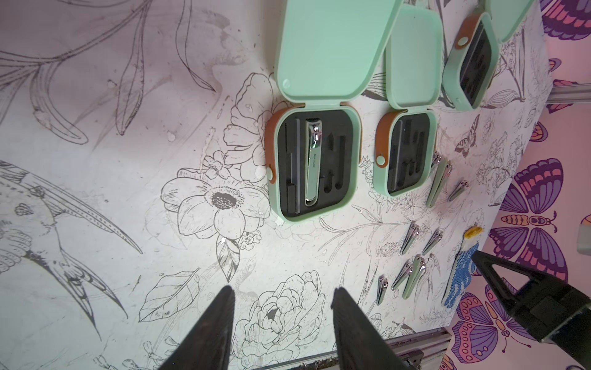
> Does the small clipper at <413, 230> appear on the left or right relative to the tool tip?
It's right for the small clipper at <413, 230>.
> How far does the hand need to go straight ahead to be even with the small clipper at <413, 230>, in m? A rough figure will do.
0.23 m or so.
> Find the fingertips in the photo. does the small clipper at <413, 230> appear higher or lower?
The small clipper at <413, 230> is higher in the photo.
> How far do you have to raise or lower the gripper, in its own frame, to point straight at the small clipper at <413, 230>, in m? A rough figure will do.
It's 0.15 m down in the gripper's frame.
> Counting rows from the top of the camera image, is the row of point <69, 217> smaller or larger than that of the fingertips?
The row number is smaller for point <69, 217>.
